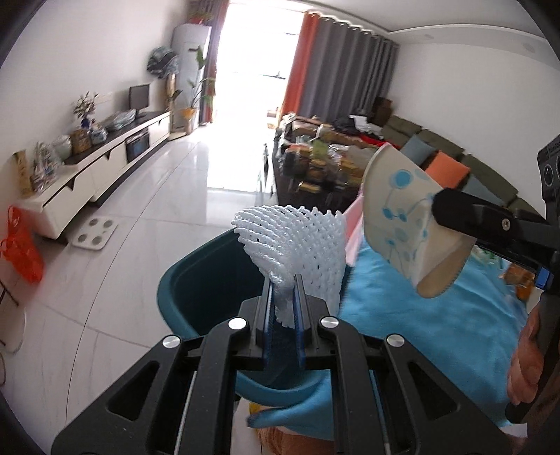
What's the distance to pixel [157, 132] from the camera position? -> Along the camera's viewing axis, pixel [157, 132] is 6 feet out.
Could you estimate how far pixel [360, 132] is from the camera? -> The photo places pixel [360, 132] at a depth of 8 feet.
From the viewpoint of this shot, is pixel [273, 147] under 10 feet away? -> Yes
Is pixel [304, 123] in front of pixel [361, 70], as seen from the camera? -> Yes
What's the camera depth reading for pixel [148, 118]? -> The range from the camera to pixel [148, 118] is 6 feet.
